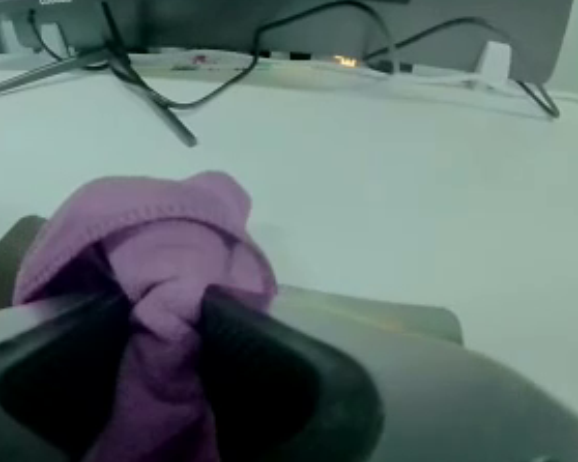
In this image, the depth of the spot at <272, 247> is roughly 17.0 cm.
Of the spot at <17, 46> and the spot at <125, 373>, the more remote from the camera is the spot at <17, 46>.
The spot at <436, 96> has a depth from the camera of 32.7 cm.
